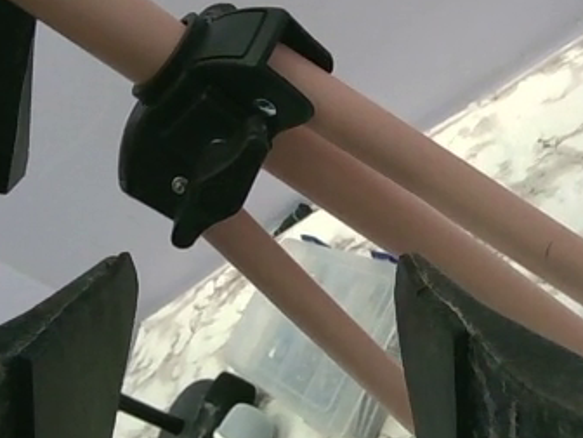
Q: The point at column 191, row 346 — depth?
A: 32.2in.
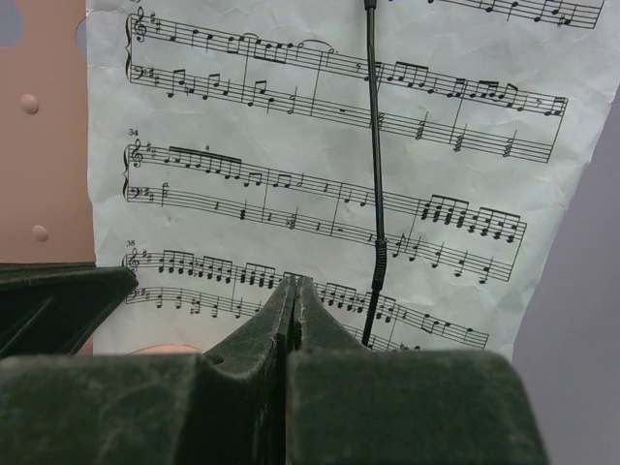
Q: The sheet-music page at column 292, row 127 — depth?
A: 6.5in.
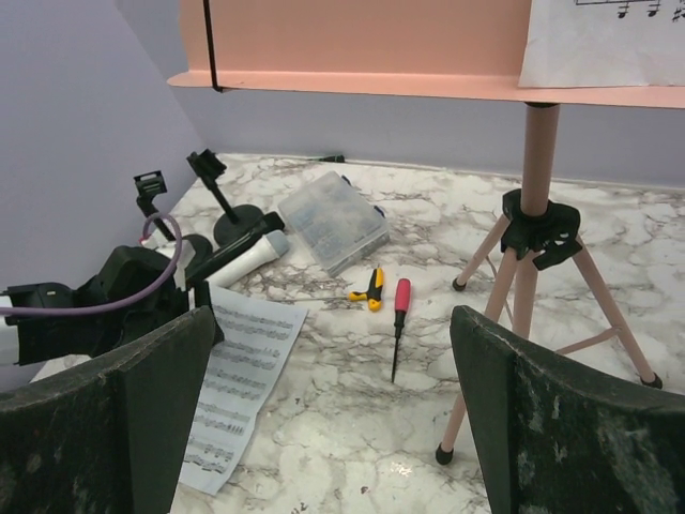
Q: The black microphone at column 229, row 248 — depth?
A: 30.9in.
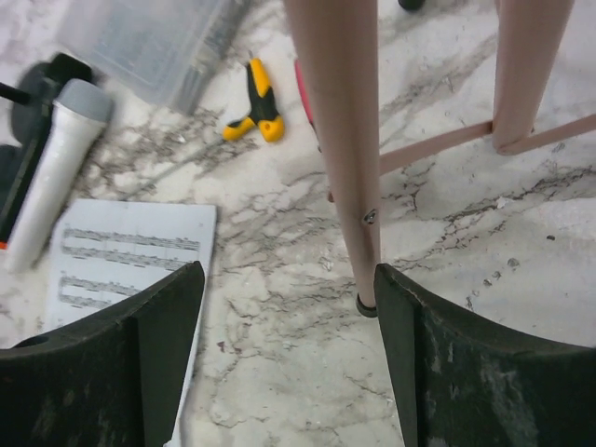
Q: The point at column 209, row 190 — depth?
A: 13.0in.
